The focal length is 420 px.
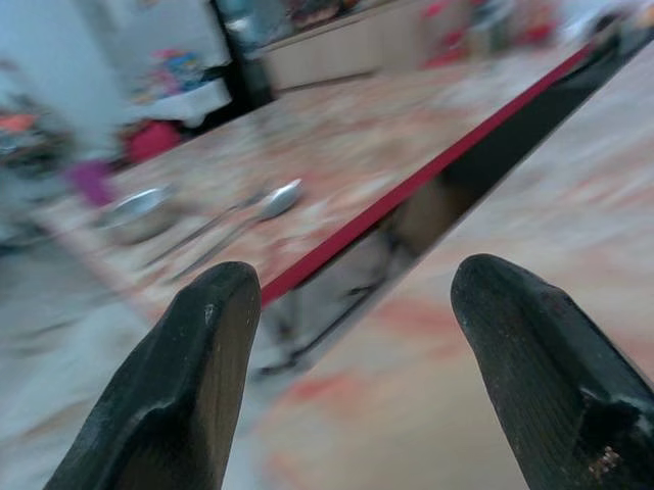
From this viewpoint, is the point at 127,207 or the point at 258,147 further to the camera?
the point at 258,147

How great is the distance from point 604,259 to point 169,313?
25.3 cm

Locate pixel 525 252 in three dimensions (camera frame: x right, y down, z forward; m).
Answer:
(0.125, 0.003, 0.268)

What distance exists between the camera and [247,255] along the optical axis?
1.266ft

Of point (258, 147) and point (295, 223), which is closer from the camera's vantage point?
point (295, 223)

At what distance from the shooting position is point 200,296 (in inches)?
2.90

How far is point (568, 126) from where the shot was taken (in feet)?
1.466

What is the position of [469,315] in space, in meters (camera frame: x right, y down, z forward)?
(0.032, 0.016, 0.098)

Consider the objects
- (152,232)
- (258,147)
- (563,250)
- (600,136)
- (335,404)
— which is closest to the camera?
(335,404)

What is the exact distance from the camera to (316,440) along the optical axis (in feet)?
0.616

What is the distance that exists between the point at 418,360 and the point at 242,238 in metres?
0.259

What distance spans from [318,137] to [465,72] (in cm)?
36.2

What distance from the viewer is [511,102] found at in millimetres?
601

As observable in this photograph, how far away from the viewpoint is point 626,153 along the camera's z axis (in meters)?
0.354

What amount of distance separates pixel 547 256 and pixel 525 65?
67.4 cm

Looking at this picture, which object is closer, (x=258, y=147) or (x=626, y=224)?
(x=626, y=224)

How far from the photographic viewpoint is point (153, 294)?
36.7cm

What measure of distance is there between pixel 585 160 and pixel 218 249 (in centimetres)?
34.8

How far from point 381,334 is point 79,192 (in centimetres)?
77.9

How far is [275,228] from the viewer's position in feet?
1.389

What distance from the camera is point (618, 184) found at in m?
0.311

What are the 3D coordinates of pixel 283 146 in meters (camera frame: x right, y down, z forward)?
(-0.085, -0.178, 0.724)

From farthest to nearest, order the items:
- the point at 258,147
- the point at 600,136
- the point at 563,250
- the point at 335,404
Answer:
the point at 258,147
the point at 600,136
the point at 563,250
the point at 335,404
